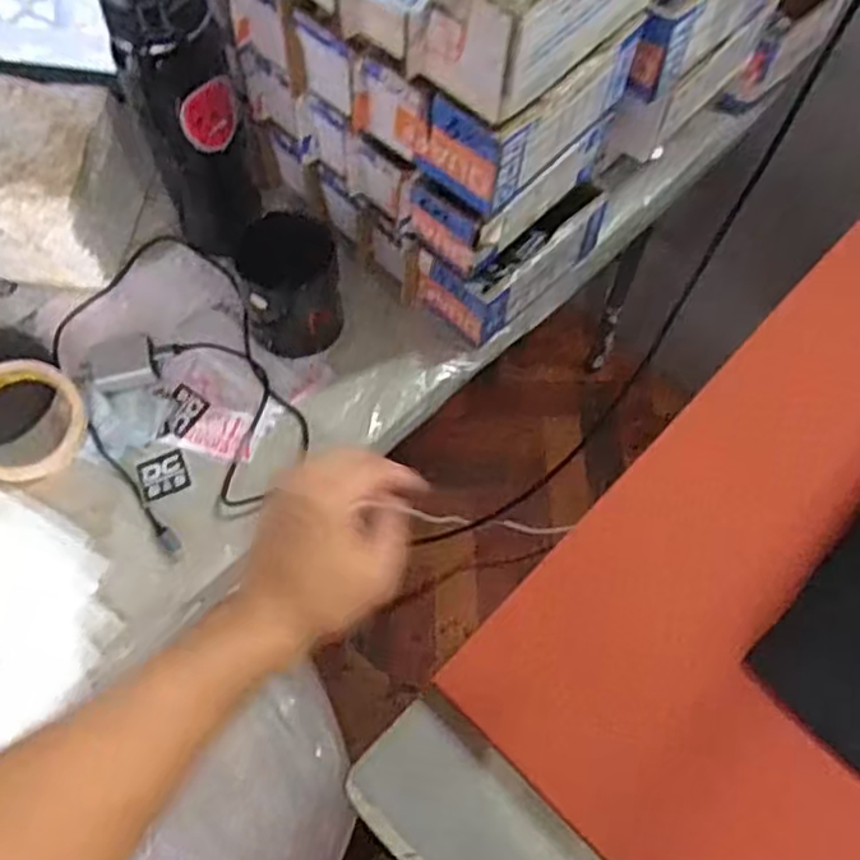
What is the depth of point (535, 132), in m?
0.510
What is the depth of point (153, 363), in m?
0.667
